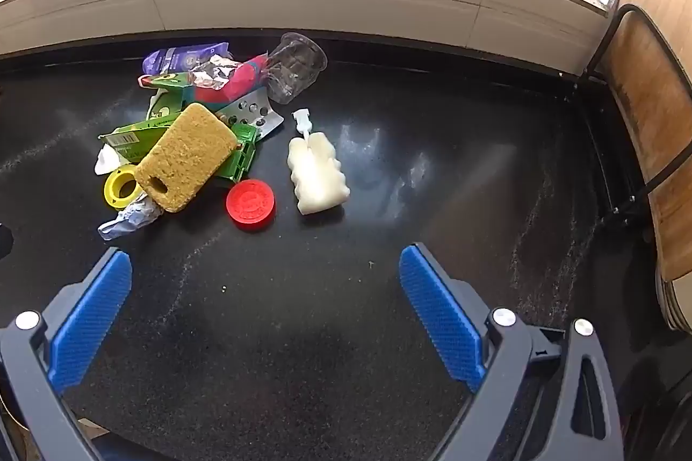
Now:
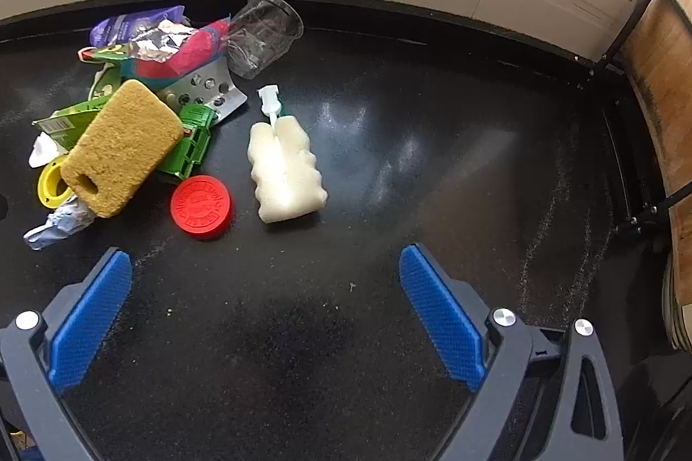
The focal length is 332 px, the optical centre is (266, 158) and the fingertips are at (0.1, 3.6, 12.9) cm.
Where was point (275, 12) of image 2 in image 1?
[305, 50]
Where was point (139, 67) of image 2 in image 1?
[198, 93]
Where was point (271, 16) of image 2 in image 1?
[301, 53]
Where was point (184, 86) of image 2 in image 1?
[233, 109]
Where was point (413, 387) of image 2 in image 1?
[420, 377]
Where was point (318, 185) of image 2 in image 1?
[343, 183]
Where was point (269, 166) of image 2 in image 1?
[305, 170]
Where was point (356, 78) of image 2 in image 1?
[371, 102]
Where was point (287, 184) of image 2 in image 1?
[319, 184]
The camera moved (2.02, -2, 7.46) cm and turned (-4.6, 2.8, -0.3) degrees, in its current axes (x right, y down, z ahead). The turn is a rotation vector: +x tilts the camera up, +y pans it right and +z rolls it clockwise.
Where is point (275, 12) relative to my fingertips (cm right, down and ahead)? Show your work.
Match in image 1: (305, 50)
Lens distortion: too large to triangulate
Estimated depth ≈ 29.9 cm
Right of the camera ≈ 0.9 cm
Down from the camera ≈ -14.1 cm
From the fingertips = (right, down, depth) - fingertips = (0.9, -14.1, 29.9) - (0.1, 3.6, 12.9) = (0.8, -17.7, 17.0) cm
Would the fingertips close on that exact spot? no
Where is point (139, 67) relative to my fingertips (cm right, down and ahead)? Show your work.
Match in image 1: (198, 93)
Lens distortion: too large to triangulate
Estimated depth ≈ 26.7 cm
Right of the camera ≈ -11.0 cm
Down from the camera ≈ -7.9 cm
From the fingertips = (right, down, depth) - fingertips = (-11.0, -7.9, 26.7) - (0.1, 3.6, 12.9) = (-11.1, -11.5, 13.8) cm
Would the fingertips close on that exact spot? no
